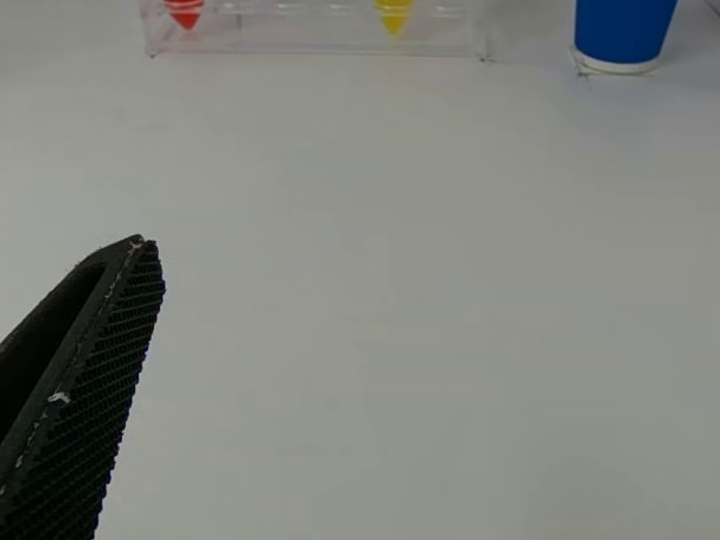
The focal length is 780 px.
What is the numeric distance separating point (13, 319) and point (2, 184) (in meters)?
0.115

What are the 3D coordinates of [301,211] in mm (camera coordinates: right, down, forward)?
(-28, -29, 385)

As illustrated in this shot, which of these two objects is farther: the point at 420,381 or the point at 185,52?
the point at 185,52

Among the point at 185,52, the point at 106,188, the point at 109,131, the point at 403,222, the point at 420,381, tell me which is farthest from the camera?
the point at 185,52

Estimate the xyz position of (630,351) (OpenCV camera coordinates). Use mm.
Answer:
(108, 33, 302)

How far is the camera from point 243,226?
0.376 m

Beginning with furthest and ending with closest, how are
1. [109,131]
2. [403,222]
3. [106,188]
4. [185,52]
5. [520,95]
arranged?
[185,52] → [520,95] → [109,131] → [106,188] → [403,222]

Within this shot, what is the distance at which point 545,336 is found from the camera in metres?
0.310

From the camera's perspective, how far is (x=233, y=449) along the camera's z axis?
26.7 centimetres

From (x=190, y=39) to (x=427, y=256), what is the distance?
288 mm

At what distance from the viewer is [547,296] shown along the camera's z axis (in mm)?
331

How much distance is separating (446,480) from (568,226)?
0.543 feet

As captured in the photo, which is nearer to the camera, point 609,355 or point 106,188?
point 609,355

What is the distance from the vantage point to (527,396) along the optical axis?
284 millimetres

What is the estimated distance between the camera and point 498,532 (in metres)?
0.239

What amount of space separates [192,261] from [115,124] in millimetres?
151

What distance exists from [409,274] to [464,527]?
0.130 m

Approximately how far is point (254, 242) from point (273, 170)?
6.6 cm

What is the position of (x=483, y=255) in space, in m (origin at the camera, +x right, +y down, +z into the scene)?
(0.057, -0.006, 0.354)

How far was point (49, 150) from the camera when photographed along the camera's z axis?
0.438m

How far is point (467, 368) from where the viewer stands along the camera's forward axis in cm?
29.6

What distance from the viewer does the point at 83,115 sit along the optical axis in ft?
1.549

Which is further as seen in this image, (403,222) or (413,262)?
(403,222)
